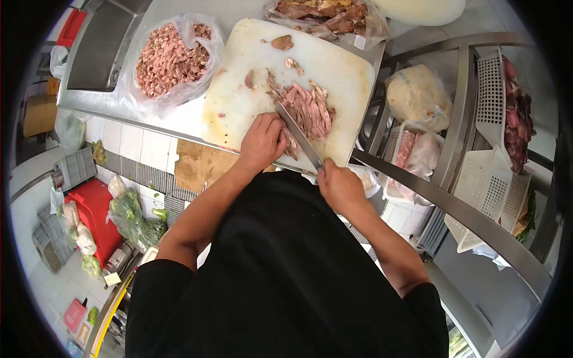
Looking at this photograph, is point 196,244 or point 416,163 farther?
point 416,163

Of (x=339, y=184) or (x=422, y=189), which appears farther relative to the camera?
(x=422, y=189)

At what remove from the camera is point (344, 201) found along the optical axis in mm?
324

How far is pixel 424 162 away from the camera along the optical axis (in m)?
0.511

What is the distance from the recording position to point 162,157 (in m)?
1.264

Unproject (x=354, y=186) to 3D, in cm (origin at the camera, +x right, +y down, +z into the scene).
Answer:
(12.1, 1.3, 32.8)

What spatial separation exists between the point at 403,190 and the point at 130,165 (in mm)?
2056

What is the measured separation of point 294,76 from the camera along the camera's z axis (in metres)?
0.398

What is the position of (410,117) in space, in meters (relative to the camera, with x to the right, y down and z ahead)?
(0.428, -0.219, 0.515)

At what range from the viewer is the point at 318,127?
1.406 feet

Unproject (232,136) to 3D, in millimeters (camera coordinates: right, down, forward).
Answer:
(-139, -105, 421)

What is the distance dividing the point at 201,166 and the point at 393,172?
1301 mm

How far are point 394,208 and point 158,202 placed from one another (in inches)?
92.78

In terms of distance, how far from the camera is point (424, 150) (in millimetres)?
505

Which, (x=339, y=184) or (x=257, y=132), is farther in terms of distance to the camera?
(x=257, y=132)

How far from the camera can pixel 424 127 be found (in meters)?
0.514

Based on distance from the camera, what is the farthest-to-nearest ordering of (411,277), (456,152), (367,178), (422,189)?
(367,178) → (422,189) → (456,152) → (411,277)

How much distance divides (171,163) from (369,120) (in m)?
1.475

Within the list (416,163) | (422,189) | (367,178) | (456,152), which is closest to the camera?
(456,152)

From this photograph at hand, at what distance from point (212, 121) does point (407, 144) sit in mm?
631

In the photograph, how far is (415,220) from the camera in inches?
71.15

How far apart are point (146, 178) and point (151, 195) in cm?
16.5

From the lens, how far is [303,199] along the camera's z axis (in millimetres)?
416
